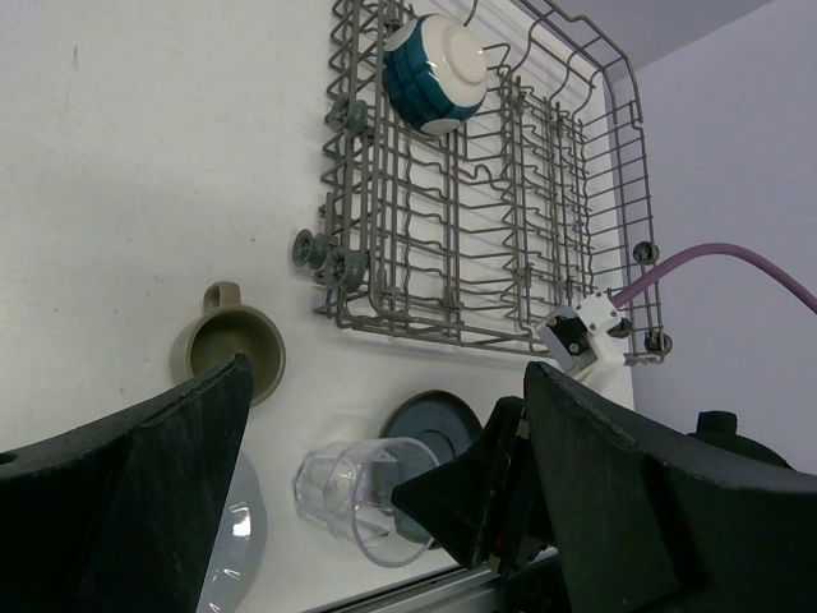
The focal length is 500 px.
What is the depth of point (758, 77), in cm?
69.9
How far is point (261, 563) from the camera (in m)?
0.356
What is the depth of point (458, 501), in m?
0.303
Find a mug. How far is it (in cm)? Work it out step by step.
Pixel: (231, 328)
Edges: (187, 327), (284, 356)
Size in the image = √((284 - 187)² + (356 - 327)²) = 101 px
Physical size ≈ 6.5 cm
Distance = focal length · physical size / size in the image = 500 · 6.5 / 101 = 32.2 cm
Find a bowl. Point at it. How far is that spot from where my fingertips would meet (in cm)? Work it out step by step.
Where the fingertips would meet: at (386, 369), depth ≈ 14.9 cm
Bowl: at (435, 69), depth ≈ 46.3 cm
Ahead = object depth - fingertip depth = 46.3 - 14.9 = 31.4 cm
Right of the fingertips ≈ 3.3 cm
Down from the fingertips ≈ -24.1 cm
Total distance = √(ahead² + right² + down²) = √(31.4² + 3.3² + (-24.1)²) = 39.7 cm
